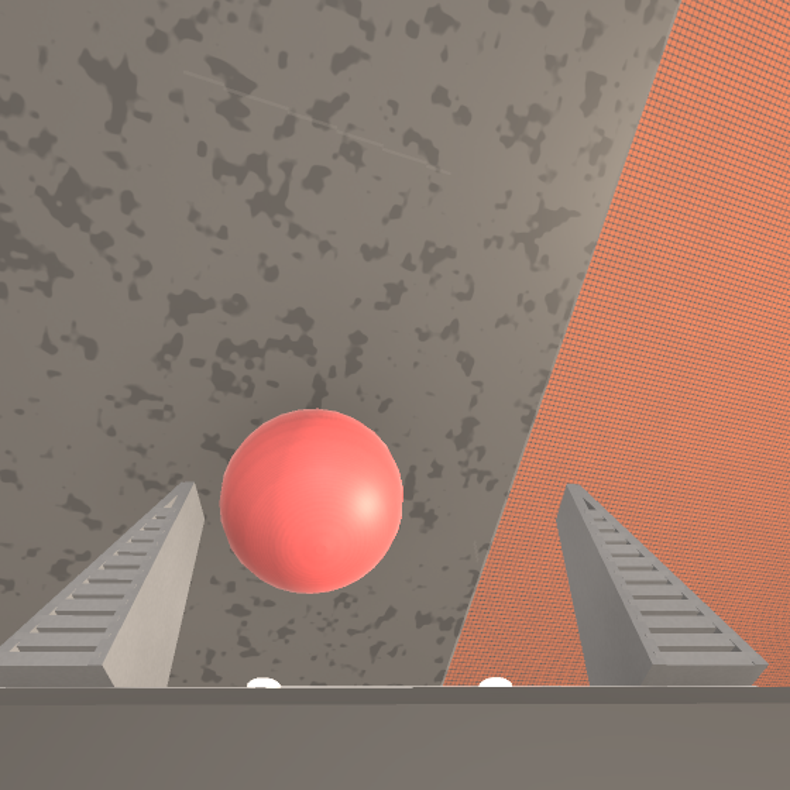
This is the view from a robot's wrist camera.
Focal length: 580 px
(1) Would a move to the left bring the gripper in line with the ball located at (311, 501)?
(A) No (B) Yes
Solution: B
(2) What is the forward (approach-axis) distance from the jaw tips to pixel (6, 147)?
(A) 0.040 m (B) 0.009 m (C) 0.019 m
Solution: A
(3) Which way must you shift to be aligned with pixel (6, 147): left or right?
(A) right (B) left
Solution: B
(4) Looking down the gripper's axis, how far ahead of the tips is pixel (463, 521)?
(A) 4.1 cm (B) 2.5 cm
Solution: B
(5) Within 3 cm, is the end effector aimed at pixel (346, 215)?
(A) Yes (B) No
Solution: B
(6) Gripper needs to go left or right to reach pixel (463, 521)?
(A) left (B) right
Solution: B
